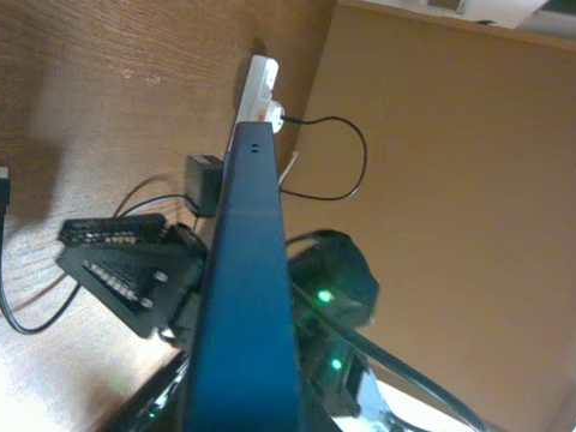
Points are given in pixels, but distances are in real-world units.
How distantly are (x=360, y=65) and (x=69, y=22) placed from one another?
760 millimetres

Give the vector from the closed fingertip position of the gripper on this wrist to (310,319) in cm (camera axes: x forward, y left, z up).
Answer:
(21.2, -2.6, -4.7)

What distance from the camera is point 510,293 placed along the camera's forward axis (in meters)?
0.91

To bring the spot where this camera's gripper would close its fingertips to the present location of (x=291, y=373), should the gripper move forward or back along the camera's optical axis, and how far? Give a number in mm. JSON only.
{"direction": "back", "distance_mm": 26}

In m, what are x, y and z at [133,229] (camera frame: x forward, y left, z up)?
(0.290, 0.119, -0.011)

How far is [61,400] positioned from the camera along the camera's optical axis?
0.40 metres

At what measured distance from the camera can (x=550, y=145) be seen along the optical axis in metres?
0.84

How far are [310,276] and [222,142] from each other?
1.104ft

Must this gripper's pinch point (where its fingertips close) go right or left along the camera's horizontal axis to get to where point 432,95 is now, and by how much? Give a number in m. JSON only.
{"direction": "right", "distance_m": 0.324}

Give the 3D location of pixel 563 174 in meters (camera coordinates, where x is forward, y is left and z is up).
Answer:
(0.842, -0.562, 0.085)

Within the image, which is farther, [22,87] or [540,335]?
[540,335]

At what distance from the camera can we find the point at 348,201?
3.196 ft

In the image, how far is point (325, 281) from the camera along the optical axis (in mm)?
279

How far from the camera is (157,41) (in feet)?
1.15

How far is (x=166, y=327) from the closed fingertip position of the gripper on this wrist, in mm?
190

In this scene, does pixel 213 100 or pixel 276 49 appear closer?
pixel 213 100

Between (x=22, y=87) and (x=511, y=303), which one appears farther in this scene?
(x=511, y=303)

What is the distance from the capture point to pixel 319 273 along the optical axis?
0.925ft

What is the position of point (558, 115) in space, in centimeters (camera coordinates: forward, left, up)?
(82.7, -54.2, 20.2)

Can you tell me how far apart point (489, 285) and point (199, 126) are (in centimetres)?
76.0

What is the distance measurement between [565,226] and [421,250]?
0.28 metres

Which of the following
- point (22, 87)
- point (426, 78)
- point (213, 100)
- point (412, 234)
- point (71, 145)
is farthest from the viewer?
point (412, 234)

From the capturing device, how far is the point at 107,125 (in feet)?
1.07

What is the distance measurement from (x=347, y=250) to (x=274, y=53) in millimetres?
441

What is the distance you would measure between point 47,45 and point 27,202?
113mm

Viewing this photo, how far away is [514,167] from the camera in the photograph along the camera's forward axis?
0.86 m

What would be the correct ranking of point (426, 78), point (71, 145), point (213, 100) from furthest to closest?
point (426, 78) > point (213, 100) > point (71, 145)
